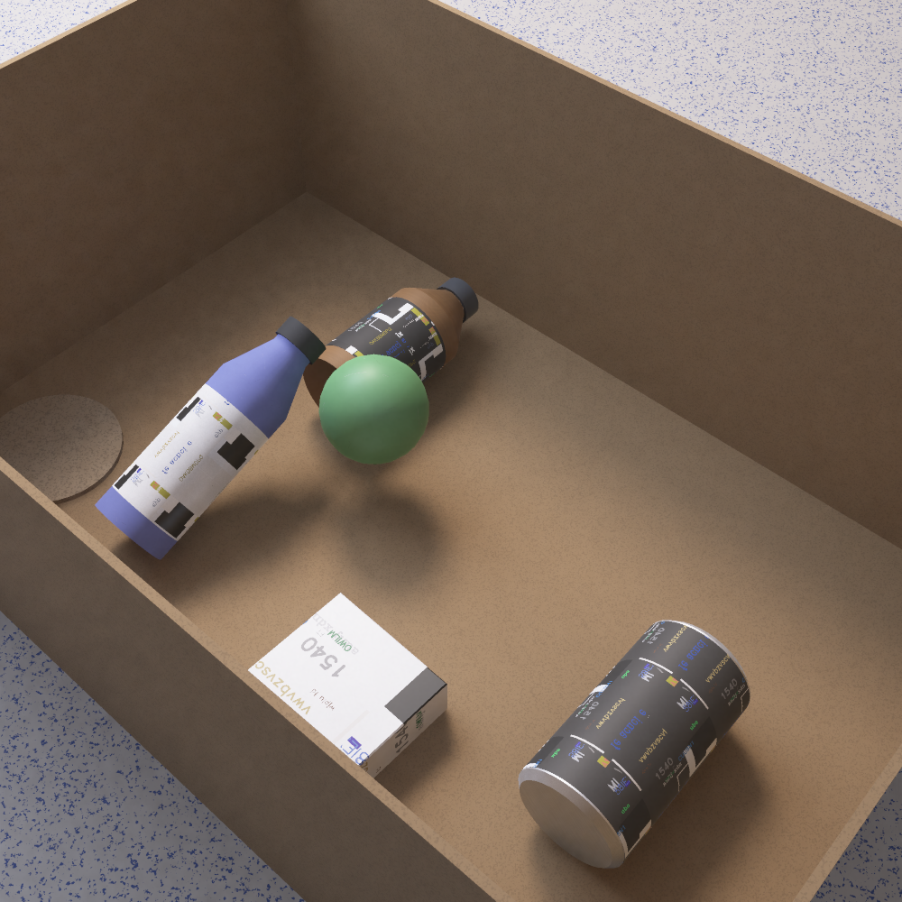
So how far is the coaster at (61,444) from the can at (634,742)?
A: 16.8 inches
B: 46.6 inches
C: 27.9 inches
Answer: A: 16.8 inches
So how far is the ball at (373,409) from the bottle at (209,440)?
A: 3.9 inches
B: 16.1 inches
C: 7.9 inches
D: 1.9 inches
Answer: A: 3.9 inches
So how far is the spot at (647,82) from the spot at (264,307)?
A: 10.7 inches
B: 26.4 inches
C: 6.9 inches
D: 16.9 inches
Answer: D: 16.9 inches
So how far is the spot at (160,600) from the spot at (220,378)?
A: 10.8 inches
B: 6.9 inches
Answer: A: 10.8 inches
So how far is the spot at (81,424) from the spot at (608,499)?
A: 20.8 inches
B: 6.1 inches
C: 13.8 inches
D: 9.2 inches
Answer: C: 13.8 inches
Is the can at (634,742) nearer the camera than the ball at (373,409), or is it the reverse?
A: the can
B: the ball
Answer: A: the can
